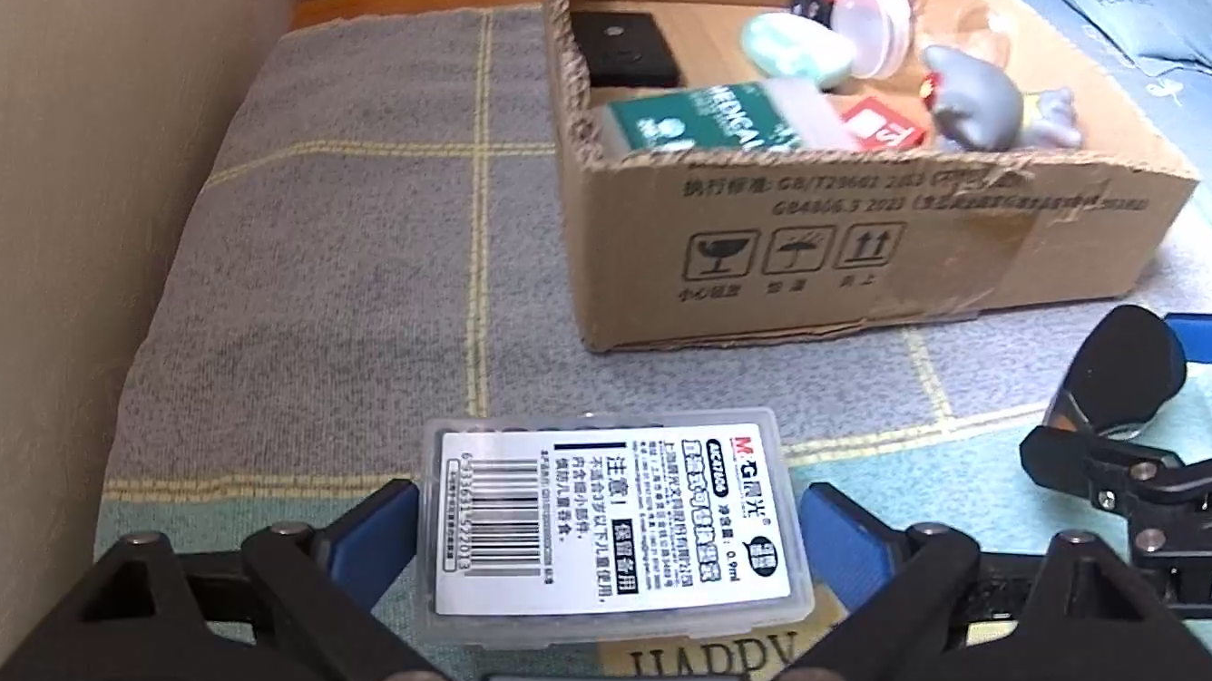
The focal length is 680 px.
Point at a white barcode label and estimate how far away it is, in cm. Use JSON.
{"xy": [615, 523], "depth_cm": 14.1}
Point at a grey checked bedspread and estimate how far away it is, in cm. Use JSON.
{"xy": [347, 228], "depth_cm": 24.7}
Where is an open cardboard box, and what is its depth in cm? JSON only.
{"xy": [846, 257], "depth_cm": 19.7}
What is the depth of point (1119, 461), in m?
0.13
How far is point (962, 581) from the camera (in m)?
0.08
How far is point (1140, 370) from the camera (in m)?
0.17
